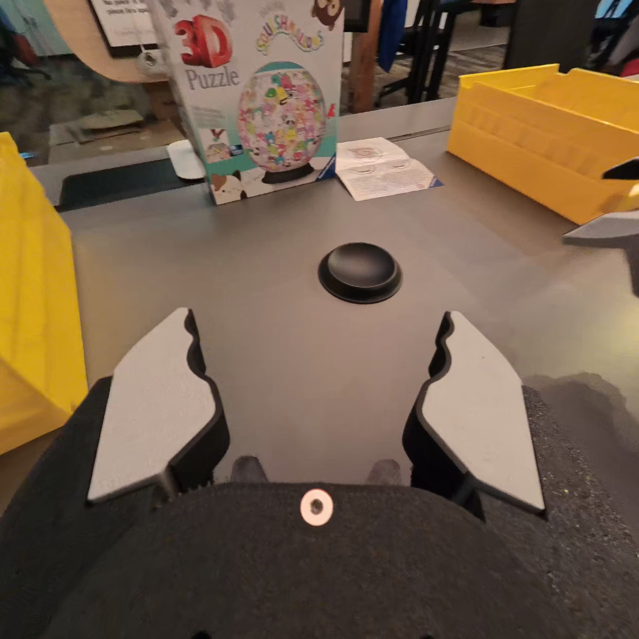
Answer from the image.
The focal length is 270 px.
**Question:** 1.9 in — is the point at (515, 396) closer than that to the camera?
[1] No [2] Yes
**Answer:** [1]

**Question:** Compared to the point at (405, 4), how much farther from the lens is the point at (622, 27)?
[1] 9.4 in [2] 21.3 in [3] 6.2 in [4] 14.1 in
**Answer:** [2]

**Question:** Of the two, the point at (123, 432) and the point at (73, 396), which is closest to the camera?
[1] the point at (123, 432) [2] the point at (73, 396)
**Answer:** [1]

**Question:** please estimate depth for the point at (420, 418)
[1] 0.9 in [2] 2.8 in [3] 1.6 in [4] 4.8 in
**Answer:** [2]

